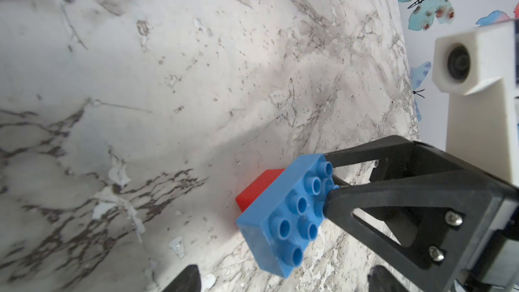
Under 0.051 m from my fingertips to the blue lego brick seen at [286, 214]? Answer: yes
